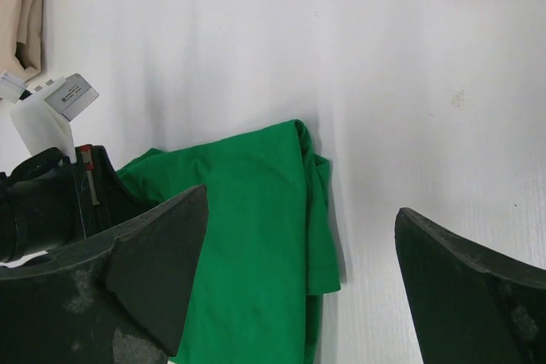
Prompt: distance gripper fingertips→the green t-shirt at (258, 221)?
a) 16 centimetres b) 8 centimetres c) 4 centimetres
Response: a

